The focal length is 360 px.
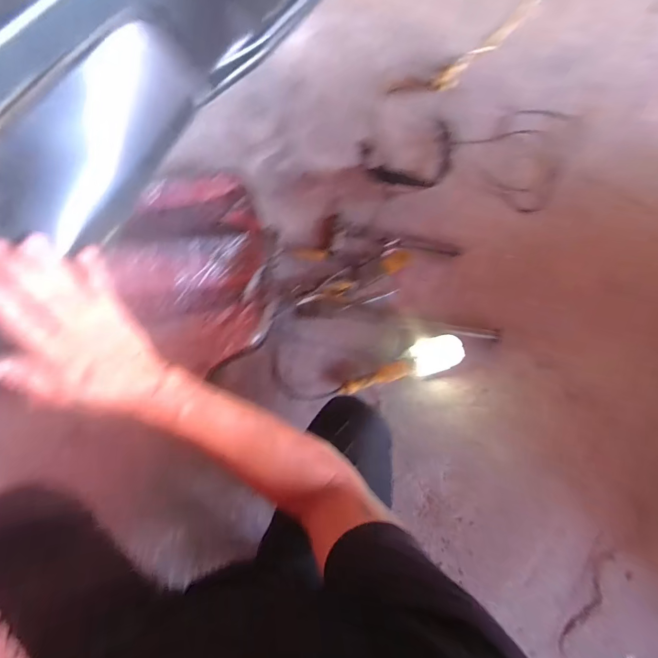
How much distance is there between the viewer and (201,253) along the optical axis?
91.6 cm

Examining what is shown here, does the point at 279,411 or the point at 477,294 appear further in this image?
the point at 477,294

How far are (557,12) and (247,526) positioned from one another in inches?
68.51

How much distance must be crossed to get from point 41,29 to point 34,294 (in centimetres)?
20.4

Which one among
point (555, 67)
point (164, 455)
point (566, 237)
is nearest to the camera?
point (164, 455)

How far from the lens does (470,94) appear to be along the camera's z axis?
112.6 cm

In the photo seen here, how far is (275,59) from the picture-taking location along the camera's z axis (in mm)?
1090

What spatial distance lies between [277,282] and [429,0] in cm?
111.5

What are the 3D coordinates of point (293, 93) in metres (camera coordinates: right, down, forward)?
(-0.106, -0.711, 1.085)

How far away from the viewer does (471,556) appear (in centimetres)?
78.7

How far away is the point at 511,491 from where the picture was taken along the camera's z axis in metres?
0.900

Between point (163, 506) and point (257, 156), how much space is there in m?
0.925

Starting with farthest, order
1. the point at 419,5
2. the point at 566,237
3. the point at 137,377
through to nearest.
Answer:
the point at 419,5 → the point at 566,237 → the point at 137,377

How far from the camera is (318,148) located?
103.1 cm

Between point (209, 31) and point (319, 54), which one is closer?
point (209, 31)

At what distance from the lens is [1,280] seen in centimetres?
26.9

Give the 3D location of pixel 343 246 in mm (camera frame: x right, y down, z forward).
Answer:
(37, -220, 955)

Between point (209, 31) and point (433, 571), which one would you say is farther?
point (209, 31)

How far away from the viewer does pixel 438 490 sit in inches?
32.45

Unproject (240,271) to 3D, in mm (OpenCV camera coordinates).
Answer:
(-225, -146, 918)

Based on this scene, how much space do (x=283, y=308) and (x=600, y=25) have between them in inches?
51.25

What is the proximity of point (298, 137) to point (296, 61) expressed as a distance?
0.271m

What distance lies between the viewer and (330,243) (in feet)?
3.163
